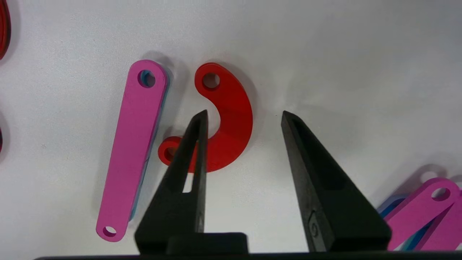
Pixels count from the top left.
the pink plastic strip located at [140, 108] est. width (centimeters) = 2.2
